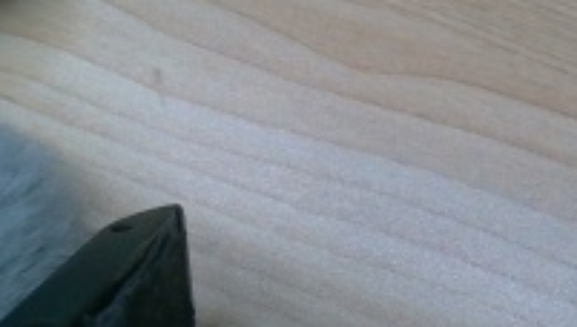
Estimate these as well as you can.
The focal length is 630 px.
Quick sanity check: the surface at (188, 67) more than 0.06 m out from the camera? Yes
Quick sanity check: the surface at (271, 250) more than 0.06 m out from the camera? Yes
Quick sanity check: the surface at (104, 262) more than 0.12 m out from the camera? No
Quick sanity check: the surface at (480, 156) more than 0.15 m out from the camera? No
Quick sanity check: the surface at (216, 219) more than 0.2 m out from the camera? No
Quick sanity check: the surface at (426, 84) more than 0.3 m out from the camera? No
